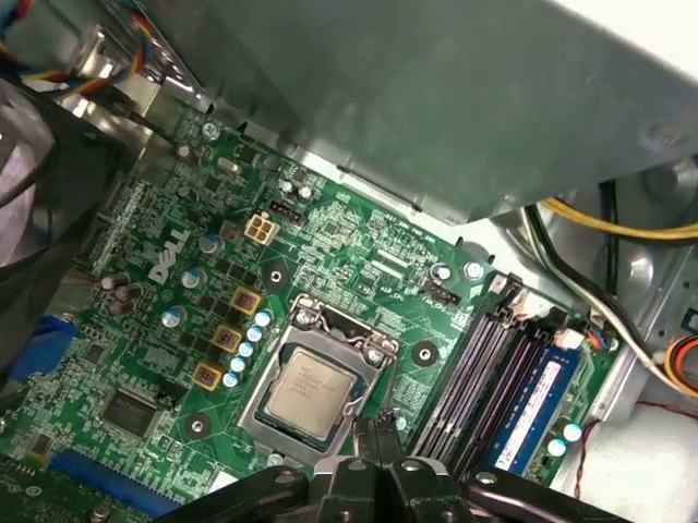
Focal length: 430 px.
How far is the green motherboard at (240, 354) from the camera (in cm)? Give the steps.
Real size ≈ 16.0 cm
Opposite edges: (167, 497), (330, 182)
Apparent size = √((330 - 167)² + (497 - 182)²) = 355 px
Depth = focal length · real size / apparent size = 430 · 16.0 / 355 = 19.4 cm
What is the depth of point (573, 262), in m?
0.209
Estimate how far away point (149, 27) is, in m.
0.137
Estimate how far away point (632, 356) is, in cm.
20.6
